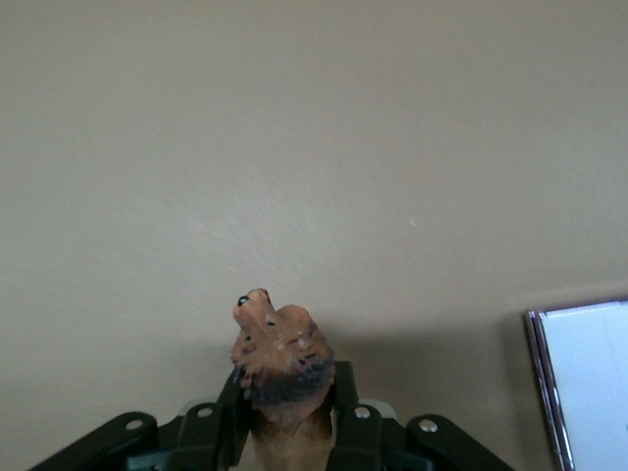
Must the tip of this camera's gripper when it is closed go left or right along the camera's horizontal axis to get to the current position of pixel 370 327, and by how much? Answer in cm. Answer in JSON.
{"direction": "right", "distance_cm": 3.8}

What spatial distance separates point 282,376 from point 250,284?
0.081m

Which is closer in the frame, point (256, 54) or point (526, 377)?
point (526, 377)

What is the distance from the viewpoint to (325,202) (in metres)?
0.205

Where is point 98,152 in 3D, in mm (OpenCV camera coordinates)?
(-121, -48, 209)

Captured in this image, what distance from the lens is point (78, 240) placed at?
20.4cm

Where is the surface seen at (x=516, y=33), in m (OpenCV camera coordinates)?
(0.113, -0.117, 0.214)

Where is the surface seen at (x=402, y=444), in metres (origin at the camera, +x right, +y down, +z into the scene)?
(0.025, 0.059, 0.108)

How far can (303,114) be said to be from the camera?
21.1 cm

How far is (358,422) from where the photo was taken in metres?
0.112

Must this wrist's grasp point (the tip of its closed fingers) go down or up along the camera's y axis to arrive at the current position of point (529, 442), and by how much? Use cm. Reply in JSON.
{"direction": "down", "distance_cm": 3.9}

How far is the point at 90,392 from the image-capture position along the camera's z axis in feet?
0.638

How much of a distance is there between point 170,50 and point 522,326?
0.245 m

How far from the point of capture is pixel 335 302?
19.9cm

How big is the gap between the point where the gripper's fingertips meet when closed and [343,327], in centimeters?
4.4

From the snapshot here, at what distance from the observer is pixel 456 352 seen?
195 mm

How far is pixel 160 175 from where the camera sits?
208mm

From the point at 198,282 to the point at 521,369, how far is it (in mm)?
173

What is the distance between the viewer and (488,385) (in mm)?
192

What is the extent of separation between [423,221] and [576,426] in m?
0.120

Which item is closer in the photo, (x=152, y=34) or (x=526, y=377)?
(x=526, y=377)

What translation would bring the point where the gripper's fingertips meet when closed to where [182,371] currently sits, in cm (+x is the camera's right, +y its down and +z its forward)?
(-5.9, 0.6, 3.1)

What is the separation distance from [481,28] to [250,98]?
13.7 centimetres

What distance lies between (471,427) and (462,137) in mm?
151

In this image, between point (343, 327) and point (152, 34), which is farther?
point (152, 34)
